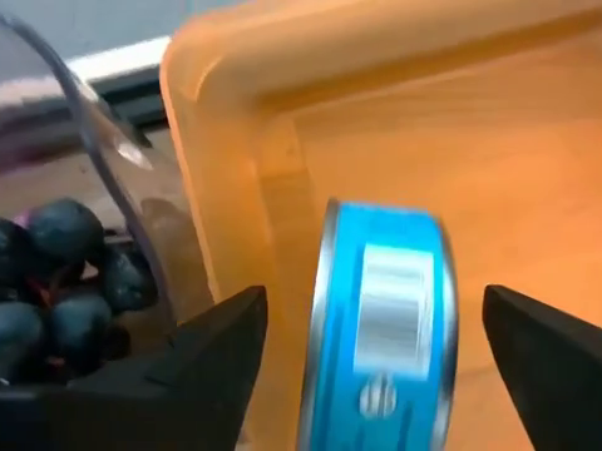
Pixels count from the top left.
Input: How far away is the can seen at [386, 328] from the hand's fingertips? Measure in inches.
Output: 0.9
